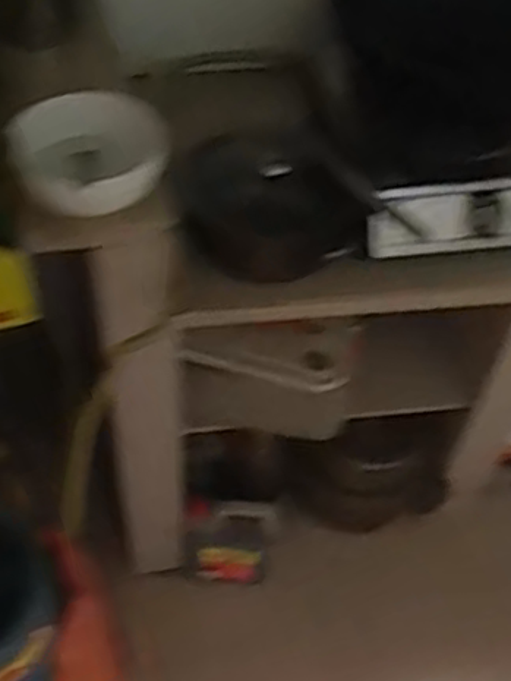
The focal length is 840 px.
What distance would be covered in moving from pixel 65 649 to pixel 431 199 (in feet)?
2.195

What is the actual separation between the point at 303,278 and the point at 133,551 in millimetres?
688

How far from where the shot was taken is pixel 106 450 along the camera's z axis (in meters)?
1.353

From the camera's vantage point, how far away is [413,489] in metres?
1.522

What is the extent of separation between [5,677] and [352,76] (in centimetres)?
120.1

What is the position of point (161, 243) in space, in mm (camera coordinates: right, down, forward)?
(-103, -106, 916)

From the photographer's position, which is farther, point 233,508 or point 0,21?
point 233,508

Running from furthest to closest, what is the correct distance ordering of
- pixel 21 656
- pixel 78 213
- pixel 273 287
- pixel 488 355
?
pixel 488 355 > pixel 273 287 > pixel 78 213 > pixel 21 656

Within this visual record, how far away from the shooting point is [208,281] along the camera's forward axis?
0.964m

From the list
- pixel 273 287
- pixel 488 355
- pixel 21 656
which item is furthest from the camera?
pixel 488 355

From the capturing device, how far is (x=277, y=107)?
5.023ft

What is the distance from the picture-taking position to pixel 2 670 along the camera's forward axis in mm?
771

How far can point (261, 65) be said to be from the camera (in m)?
1.426

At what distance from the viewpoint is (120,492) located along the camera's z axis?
138.9cm

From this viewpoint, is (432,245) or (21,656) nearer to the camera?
(21,656)

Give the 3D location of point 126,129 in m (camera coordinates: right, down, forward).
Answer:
(-0.141, -0.230, 0.905)

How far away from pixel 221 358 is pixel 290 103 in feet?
1.854

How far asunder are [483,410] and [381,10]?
71.0 centimetres

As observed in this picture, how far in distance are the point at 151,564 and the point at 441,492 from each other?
53.5 cm

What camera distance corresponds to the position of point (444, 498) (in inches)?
60.78

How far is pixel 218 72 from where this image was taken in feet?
4.555

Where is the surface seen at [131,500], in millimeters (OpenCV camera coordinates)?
(-207, 264, 1380)
